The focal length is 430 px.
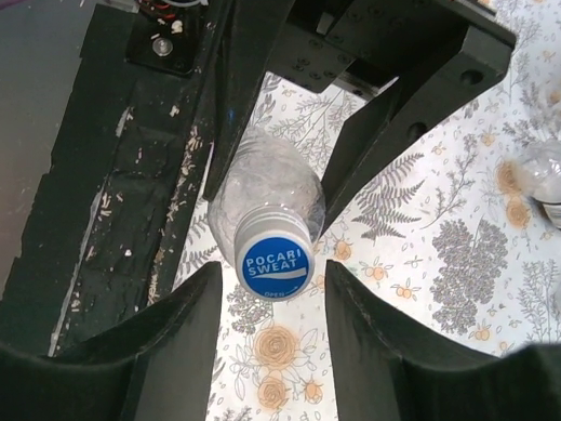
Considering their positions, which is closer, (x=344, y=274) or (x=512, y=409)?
(x=512, y=409)

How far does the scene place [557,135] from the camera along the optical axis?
51.0 cm

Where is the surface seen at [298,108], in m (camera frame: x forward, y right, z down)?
(0.456, 0.020, -0.109)

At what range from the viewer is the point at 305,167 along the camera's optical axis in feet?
0.720

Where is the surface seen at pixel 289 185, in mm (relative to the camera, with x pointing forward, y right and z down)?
(197, 4, -11)

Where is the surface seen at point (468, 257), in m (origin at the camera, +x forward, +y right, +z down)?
(0.458, 0.203, 0.050)

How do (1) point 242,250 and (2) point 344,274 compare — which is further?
(1) point 242,250

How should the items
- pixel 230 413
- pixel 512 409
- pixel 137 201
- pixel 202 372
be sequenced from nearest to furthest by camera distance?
pixel 512 409, pixel 202 372, pixel 230 413, pixel 137 201

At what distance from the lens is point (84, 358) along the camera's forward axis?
0.065 meters

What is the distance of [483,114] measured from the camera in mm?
497

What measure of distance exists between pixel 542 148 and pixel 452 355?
0.460 meters

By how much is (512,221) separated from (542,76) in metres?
0.194

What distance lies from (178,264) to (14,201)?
0.529 feet

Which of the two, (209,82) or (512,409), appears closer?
(512,409)

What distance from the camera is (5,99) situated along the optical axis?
40.4cm

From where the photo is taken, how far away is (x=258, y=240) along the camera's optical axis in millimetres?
153

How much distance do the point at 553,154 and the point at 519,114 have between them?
0.089 meters

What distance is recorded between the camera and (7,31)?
416 millimetres

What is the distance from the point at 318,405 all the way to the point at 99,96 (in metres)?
0.368

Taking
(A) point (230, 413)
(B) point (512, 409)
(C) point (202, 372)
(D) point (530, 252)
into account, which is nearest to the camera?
(B) point (512, 409)

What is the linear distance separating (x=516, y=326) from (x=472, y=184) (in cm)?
15.9

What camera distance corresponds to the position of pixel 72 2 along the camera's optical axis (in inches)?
17.12

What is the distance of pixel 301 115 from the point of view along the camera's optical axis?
0.455 m
